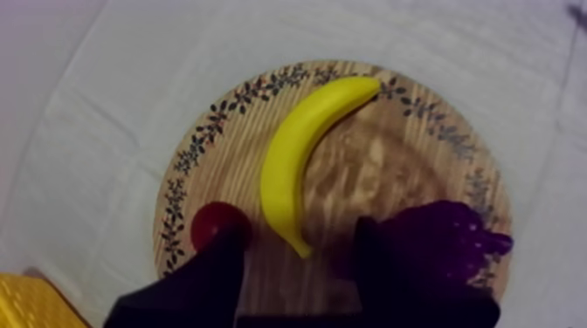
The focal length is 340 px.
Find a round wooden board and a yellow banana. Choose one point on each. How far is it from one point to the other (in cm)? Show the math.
Round wooden board: pixel (389, 166), depth ≈ 28.9 cm
Yellow banana: pixel (300, 160), depth ≈ 28.3 cm
Offset across the image ≈ 7.8 cm
Depth offset = 28.9 − 28.3 = 0.6 cm
Distance = √(offset across the image² + depth offset²) = √(7.8² + 0.6²) = 7.8 cm
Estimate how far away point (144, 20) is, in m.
0.383
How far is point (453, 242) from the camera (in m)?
0.225
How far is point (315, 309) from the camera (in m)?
0.284
